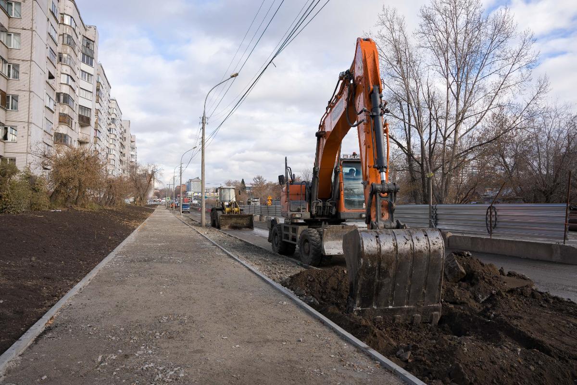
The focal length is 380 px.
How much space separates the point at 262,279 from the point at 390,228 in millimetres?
3328

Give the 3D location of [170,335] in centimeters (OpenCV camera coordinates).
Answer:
(-139, 167, 443)

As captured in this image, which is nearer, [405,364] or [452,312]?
[405,364]

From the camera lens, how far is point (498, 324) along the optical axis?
461 centimetres

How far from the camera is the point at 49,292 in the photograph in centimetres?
638

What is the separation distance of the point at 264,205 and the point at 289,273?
31.3 m

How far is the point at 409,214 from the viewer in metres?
18.1

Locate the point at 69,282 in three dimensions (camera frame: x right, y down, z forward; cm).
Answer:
(-422, 173, 728)

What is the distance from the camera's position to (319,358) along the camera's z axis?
150 inches

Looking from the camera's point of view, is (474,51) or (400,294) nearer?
(400,294)

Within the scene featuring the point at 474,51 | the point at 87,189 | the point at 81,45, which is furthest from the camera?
the point at 81,45

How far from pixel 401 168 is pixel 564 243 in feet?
53.1

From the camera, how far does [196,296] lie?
6.32 meters

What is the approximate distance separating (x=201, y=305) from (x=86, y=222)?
15.3m

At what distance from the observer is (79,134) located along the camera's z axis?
48.0 metres

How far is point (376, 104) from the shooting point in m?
6.52

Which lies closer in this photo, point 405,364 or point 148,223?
point 405,364

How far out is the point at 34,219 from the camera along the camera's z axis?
1437 cm

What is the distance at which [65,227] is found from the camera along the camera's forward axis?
1447 cm

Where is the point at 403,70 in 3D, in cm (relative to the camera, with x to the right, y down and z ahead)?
(730, -769, 2389)

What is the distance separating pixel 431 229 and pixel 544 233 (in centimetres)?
843

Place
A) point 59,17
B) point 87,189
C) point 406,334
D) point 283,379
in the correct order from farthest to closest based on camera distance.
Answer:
1. point 59,17
2. point 87,189
3. point 406,334
4. point 283,379

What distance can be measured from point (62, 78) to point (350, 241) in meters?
44.1
